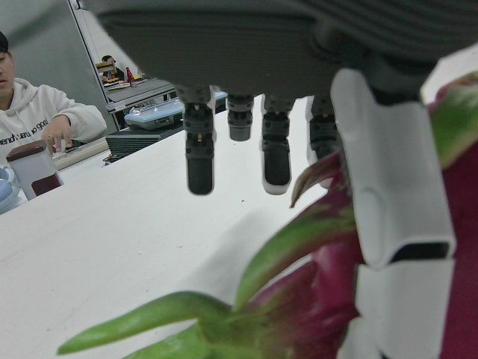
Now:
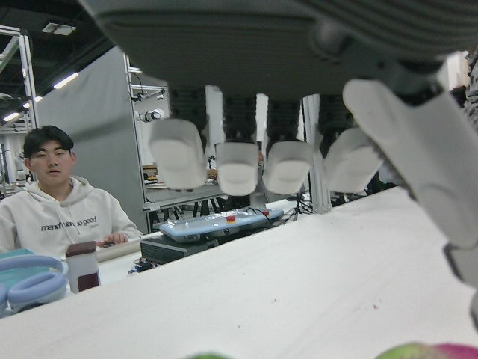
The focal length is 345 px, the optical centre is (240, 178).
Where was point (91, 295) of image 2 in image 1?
[49, 198]
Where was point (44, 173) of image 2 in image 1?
out of view
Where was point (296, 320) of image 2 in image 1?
hidden
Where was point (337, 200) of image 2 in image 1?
hidden
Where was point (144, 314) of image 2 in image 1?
[115, 209]
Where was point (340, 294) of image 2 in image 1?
hidden
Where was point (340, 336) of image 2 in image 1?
hidden
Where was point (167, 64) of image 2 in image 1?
on the gripper
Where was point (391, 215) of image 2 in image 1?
hidden
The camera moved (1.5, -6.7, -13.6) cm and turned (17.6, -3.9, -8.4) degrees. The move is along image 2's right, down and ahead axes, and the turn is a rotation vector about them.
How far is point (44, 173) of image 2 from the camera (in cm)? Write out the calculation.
Same point in image 1: out of view, so can't triangulate
Depth ~ 139.5 cm
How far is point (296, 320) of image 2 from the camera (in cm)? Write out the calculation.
Same point in image 1: hidden, so can't triangulate
Depth ~ 44.6 cm
